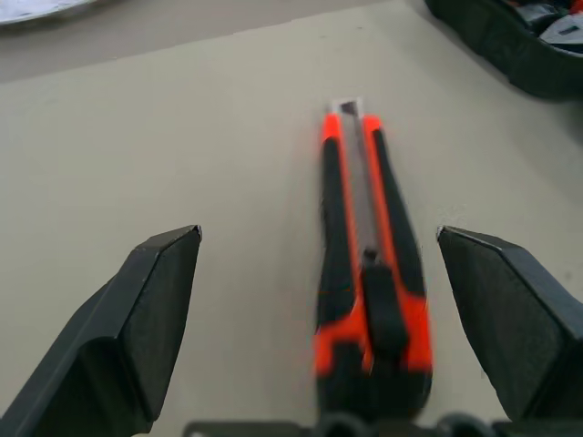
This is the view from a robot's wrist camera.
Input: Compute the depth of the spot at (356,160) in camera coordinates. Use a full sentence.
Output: Looking through the camera, the spot at (356,160) is about 16.4 centimetres away.
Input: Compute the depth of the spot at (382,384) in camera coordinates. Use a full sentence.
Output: Looking through the camera, the spot at (382,384) is about 10.7 centimetres away.
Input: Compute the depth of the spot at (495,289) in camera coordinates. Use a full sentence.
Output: Looking through the camera, the spot at (495,289) is about 7.6 centimetres away.
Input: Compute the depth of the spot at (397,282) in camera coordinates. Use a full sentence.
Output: Looking through the camera, the spot at (397,282) is about 12.5 centimetres away.
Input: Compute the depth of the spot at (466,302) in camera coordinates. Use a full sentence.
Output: Looking through the camera, the spot at (466,302) is about 8.8 centimetres away.
